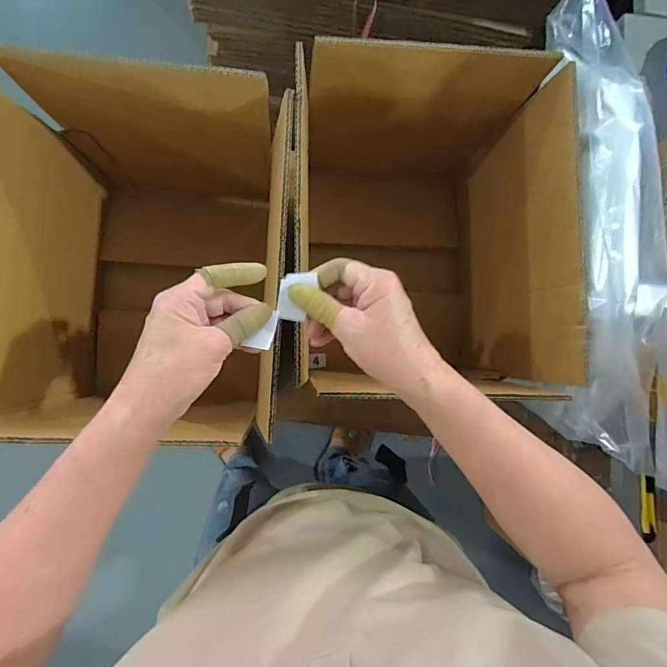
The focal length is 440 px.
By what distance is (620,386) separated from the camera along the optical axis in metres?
0.437

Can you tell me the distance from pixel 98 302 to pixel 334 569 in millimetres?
578

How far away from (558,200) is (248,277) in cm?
36.8

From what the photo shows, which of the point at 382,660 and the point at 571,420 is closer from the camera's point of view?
the point at 382,660

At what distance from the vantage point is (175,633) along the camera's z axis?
0.285 metres

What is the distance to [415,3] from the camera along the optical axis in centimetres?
72.9

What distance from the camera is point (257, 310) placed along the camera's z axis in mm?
354

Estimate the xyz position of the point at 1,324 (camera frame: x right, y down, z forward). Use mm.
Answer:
(-378, -12, 499)

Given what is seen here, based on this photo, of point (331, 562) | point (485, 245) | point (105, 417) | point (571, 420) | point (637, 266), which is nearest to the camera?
point (105, 417)

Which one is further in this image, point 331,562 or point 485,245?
point 485,245

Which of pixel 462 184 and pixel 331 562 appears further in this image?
pixel 462 184

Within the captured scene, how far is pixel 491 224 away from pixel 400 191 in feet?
0.546

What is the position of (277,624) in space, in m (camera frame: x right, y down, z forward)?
(-0.034, 0.179, 0.280)

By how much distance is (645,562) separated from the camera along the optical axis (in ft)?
1.061

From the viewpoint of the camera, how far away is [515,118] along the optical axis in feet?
1.876

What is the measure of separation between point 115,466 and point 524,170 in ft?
1.823

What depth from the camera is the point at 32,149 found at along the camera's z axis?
50.7 cm

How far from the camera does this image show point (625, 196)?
458mm

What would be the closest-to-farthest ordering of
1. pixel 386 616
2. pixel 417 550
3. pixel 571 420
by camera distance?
pixel 386 616
pixel 417 550
pixel 571 420

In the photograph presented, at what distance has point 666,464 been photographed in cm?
56.0

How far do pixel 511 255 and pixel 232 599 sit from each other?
511 mm

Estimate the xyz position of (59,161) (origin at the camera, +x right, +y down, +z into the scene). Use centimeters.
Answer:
(-35.3, -22.4, 55.8)

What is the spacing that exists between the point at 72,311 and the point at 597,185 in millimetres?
678
